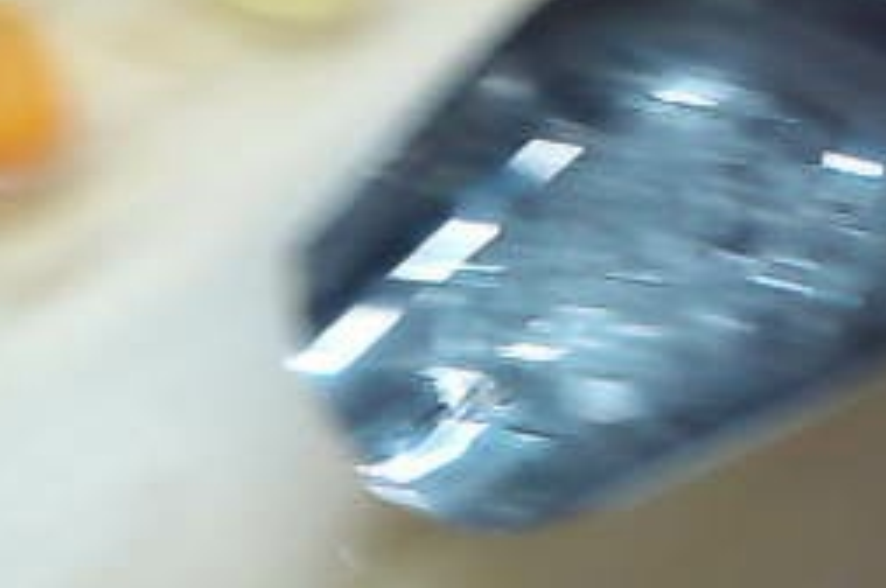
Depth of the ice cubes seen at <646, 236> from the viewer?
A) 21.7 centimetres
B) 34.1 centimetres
B
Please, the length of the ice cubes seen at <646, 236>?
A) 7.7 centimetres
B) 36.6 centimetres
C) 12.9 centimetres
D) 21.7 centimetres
C
